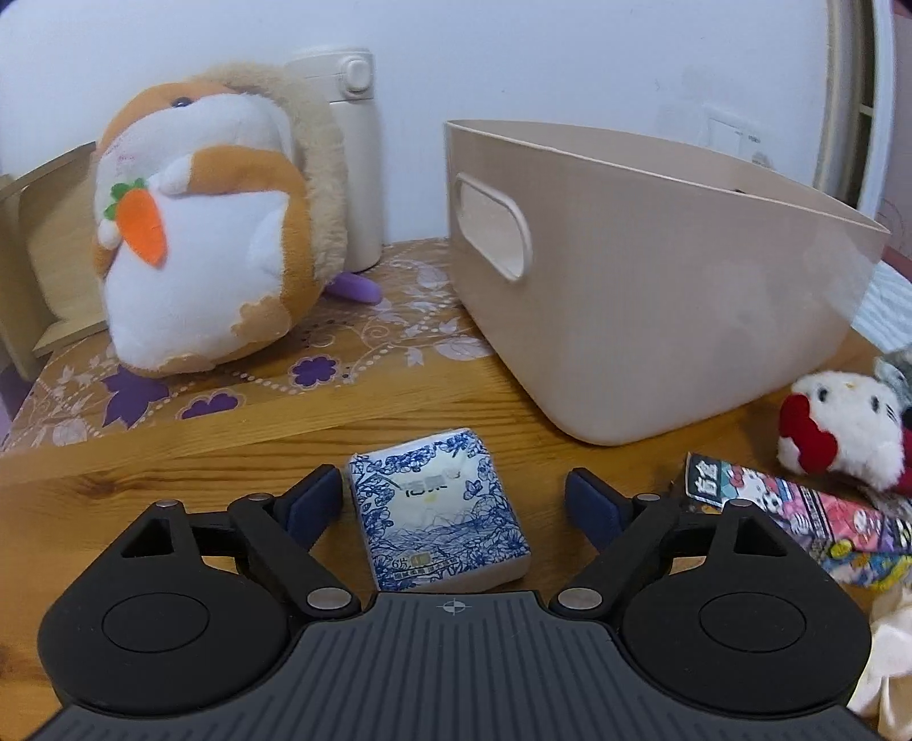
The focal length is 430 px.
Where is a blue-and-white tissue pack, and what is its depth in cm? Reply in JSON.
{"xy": [438, 521], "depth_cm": 12.0}
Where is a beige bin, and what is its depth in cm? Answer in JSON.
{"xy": [650, 284], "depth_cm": 12.0}
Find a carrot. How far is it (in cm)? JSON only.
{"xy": [137, 217], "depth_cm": 14.5}
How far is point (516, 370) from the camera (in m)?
0.199
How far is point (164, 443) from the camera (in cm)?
17.5
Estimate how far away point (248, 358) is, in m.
0.231
